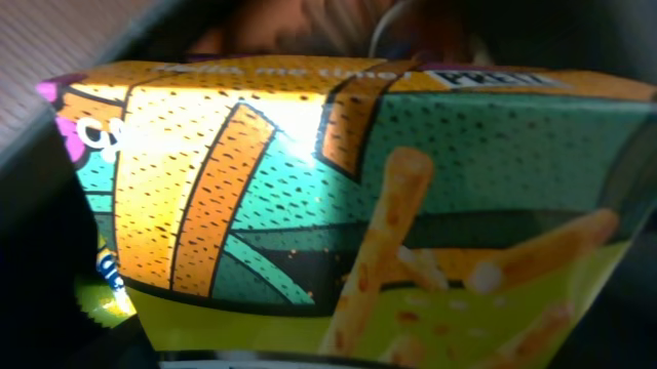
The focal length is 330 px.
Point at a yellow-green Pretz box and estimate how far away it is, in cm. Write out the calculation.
Location: (371, 213)
Edge pixels: (94, 212), (648, 212)
Size in pixels = 648 - 94 = 554 px
Physical size ≈ 8.3 cm
Distance = focal length · physical size / size in pixels = 330 · 8.3 / 554 = 4.9 cm
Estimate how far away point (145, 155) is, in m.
0.048
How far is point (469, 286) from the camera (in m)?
0.053
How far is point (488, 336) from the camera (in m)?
0.057
